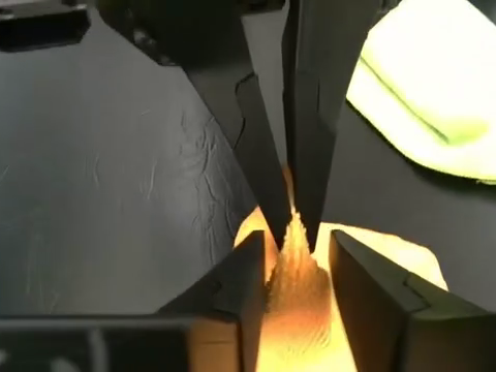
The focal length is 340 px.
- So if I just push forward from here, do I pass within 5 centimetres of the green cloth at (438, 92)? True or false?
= false
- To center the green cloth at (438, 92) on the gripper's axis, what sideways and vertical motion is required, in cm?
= 11.5 right / 3.9 up
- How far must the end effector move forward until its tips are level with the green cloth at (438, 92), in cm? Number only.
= 15.8
